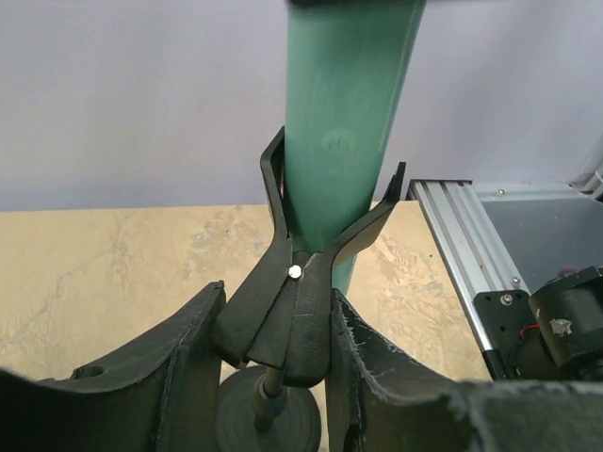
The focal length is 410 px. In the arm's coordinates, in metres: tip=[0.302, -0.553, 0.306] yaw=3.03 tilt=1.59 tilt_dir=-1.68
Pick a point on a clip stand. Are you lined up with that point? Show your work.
Clip stand: at (269, 330)
Going straight down, the gripper lands at: (275, 295)
Gap right in the picture ~ 0.000 m
Gap up in the picture ~ -0.024 m
Picture right, in the arm's axes = (cos(yaw), sin(yaw)) = (cos(3.03), sin(3.03)) = (-0.994, 0.111)
Picture up, in the arm's axes = (-sin(yaw), cos(yaw)) = (-0.111, -0.994)
Move = gap right * picture right + gap up * picture up = 0.000 * (-0.994, 0.111) + (-0.024) * (-0.111, -0.994) = (0.003, 0.024) m
Goal = tip + move = (0.302, -0.553) + (0.003, 0.024) = (0.305, -0.529) m
Length of the move = sqrt(0.003**2 + 0.024**2) = 0.024 m
Lined up (within 0.02 m)? 0.024 >= 0.02, so no
